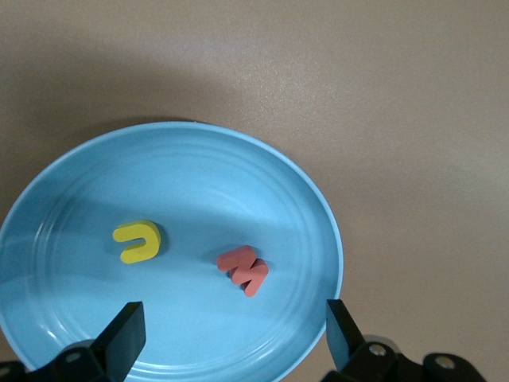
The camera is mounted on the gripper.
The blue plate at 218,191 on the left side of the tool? yep
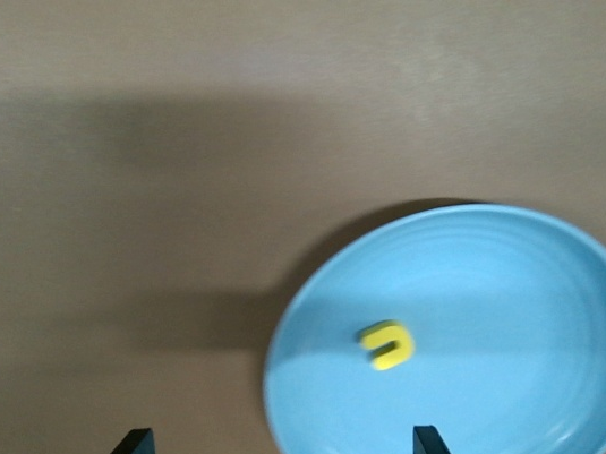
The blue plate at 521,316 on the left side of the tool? nope
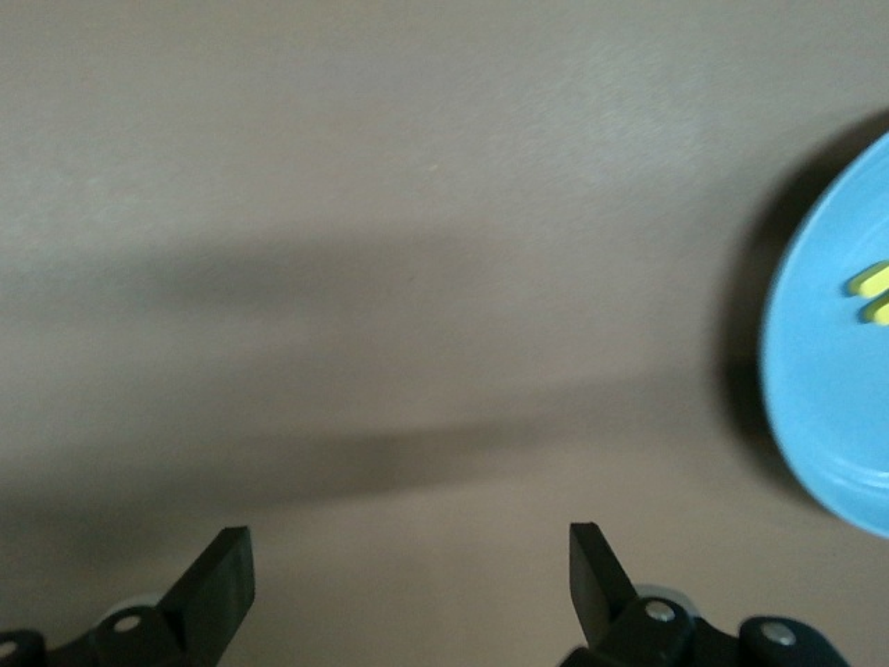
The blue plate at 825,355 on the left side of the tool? nope
